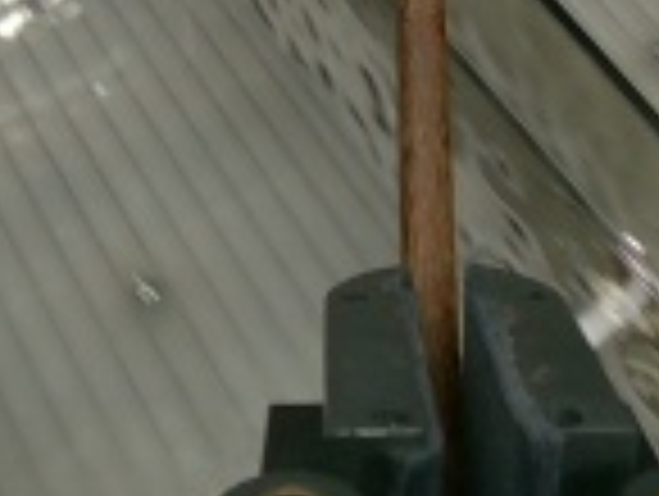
The estimated depth of the spot at pixel (84, 243) from the camera is 278 millimeters.
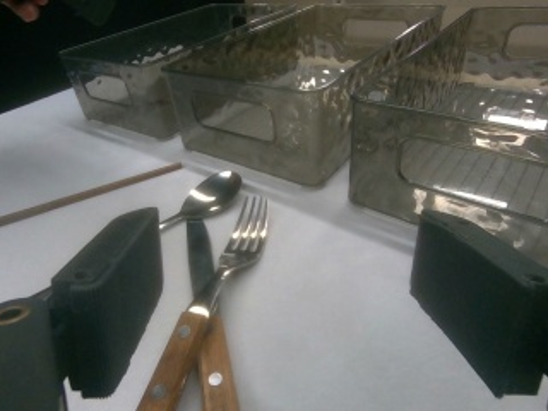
The estimated depth of the spot at pixel (451, 59) from the camera is 366 millimeters.
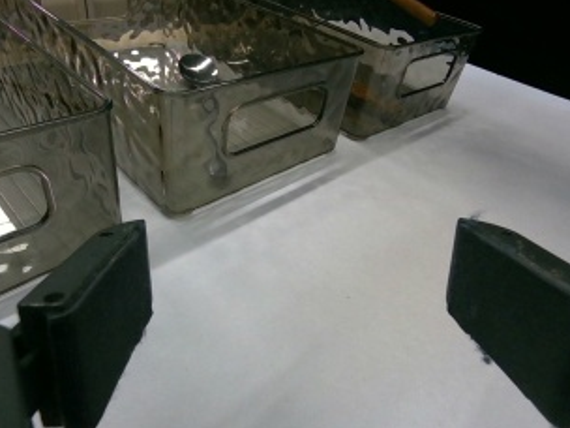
The estimated depth of the white table at (359, 271) from the camera is 223 millimeters.
